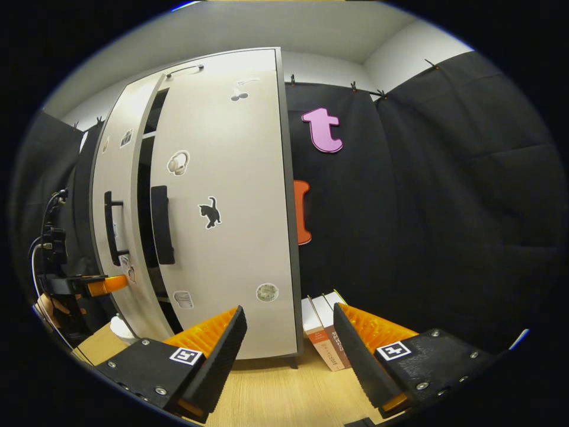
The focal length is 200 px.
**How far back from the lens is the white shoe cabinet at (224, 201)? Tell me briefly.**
30.2 cm from the camera.

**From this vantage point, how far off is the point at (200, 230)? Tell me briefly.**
Roughly 29.0 cm from the viewpoint.

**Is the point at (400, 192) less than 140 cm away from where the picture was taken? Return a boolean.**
True

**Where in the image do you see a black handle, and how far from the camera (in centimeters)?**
(160, 224), 23.9 cm

